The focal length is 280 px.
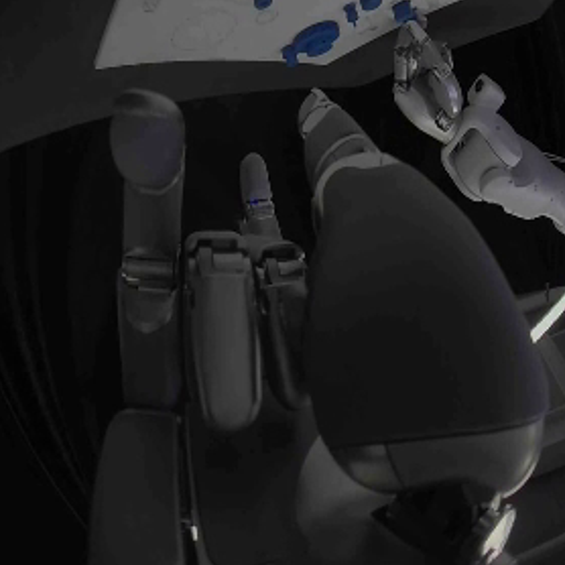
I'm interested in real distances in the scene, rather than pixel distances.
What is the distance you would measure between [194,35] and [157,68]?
6.1 centimetres

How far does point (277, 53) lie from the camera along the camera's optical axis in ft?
0.989

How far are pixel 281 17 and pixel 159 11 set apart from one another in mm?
122

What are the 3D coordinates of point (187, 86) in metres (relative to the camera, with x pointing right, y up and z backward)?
(-0.132, 0.199, -0.311)

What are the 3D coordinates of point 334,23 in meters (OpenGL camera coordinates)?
(0.055, 0.243, -0.256)

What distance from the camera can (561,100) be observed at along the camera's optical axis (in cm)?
75.1

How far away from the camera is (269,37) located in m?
0.250

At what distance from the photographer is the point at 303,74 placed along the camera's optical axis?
44.5cm

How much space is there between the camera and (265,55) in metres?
0.300

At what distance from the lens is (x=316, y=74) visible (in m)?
0.468

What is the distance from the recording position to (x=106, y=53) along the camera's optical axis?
0.165 metres

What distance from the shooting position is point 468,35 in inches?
17.17

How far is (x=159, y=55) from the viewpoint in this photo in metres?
0.207

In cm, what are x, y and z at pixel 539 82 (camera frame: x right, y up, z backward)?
(131.1, 75.9, -81.6)

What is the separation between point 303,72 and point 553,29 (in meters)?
1.422

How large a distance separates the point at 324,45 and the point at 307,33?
0.032m
